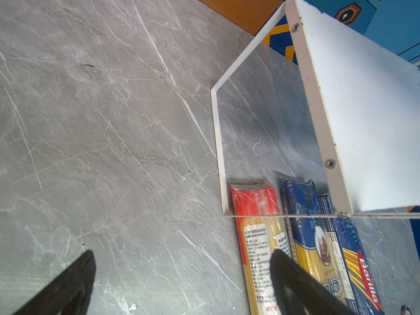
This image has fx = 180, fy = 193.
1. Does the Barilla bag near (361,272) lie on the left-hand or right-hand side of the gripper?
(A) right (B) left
A
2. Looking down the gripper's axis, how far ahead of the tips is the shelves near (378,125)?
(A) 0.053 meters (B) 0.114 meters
B
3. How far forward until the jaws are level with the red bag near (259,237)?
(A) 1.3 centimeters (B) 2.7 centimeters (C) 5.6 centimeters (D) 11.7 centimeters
D
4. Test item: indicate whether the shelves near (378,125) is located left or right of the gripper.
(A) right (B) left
A
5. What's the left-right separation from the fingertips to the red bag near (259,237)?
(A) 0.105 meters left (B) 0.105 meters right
B
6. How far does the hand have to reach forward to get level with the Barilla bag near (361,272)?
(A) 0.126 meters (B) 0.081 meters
A
